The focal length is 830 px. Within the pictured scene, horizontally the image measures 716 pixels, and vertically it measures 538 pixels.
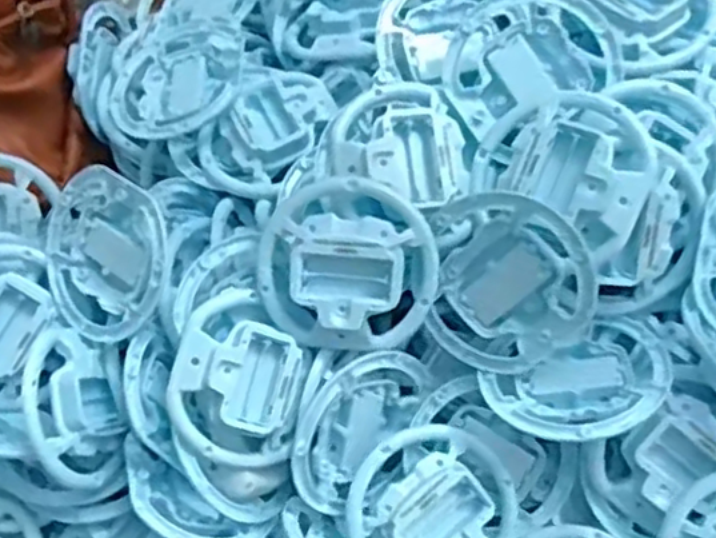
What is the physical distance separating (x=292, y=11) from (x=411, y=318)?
27.9 cm

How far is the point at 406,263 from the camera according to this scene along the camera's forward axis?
490mm

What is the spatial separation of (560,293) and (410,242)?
8.9 centimetres

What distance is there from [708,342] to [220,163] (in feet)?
1.080

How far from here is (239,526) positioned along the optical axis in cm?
50.0

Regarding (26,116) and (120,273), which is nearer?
(120,273)

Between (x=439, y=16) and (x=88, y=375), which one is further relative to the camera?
(x=439, y=16)

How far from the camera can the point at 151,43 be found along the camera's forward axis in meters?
0.613

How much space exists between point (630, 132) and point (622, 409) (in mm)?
155

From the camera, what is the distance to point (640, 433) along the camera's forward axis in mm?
483

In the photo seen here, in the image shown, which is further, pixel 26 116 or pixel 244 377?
pixel 26 116

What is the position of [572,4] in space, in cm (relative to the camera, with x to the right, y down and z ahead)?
(12.8, -15.6, 50.9)

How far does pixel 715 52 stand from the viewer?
21.08 inches

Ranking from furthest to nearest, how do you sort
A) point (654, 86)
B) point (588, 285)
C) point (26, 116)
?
point (26, 116) > point (654, 86) > point (588, 285)

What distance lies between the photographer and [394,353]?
485mm

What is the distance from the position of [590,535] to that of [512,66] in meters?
0.289

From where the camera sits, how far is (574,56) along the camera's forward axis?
1.685ft

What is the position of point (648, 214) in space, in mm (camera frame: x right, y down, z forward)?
(162, -30, 470)

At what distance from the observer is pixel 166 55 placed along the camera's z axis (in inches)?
23.80

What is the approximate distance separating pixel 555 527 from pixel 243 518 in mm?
193

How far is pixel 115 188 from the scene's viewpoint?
0.499 m

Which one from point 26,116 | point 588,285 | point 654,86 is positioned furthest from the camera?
point 26,116

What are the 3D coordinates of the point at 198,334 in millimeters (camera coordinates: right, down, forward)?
(-92, 38, 475)
